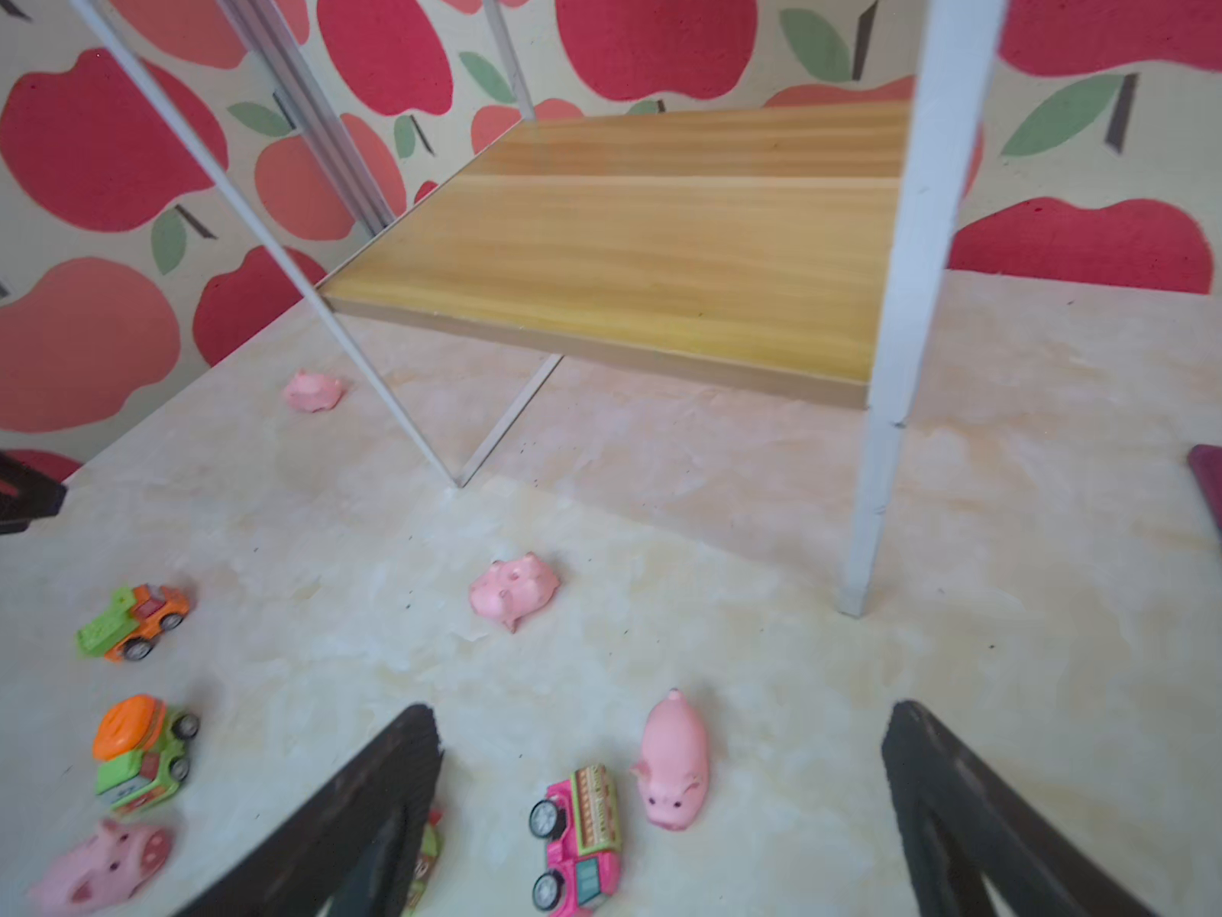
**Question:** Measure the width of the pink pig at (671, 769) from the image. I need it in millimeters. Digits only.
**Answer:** 31

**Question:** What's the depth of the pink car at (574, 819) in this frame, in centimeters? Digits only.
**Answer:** 21.8

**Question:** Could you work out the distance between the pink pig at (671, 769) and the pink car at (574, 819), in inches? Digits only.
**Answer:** 1.8

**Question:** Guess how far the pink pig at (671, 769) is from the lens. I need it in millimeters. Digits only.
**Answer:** 225

